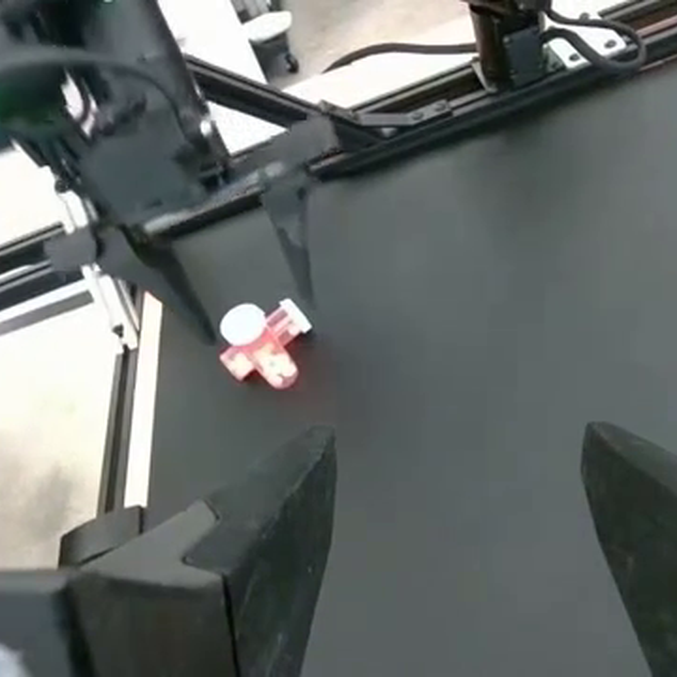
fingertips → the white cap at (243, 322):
28.2cm
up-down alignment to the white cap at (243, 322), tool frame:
6.3cm down
